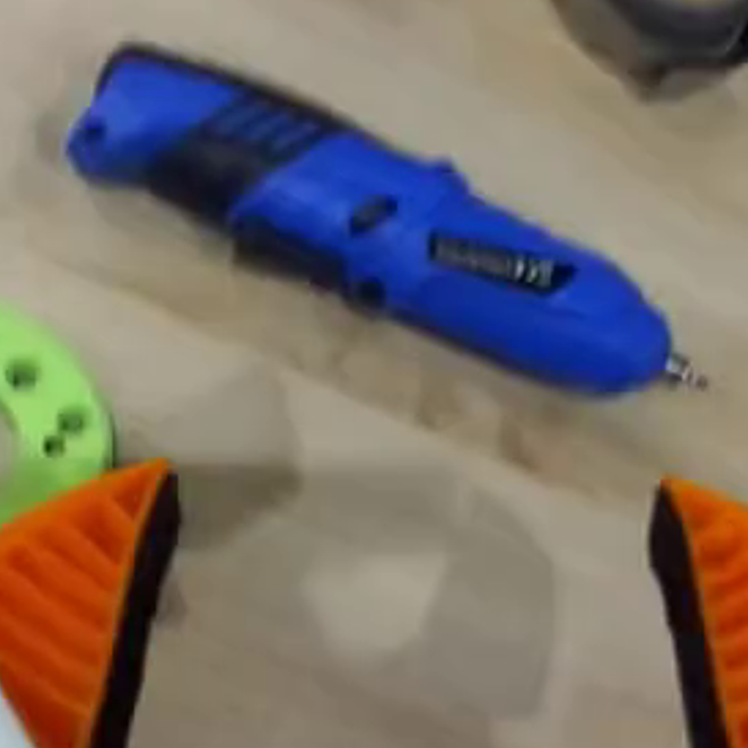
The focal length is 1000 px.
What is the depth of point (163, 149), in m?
0.293
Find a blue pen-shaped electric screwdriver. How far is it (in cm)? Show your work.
Pixel: (349, 212)
Edges: (94, 100), (673, 354)
Size in the image = sqrt((673 - 94)**2 + (354 - 100)**2) = 632 px
Real size ~ 19.8 cm
Distance = focal length * real size / size in the image = 1000 * 19.8 / 632 = 31.3 cm
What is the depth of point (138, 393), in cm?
31.4
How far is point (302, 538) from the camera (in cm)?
32.9
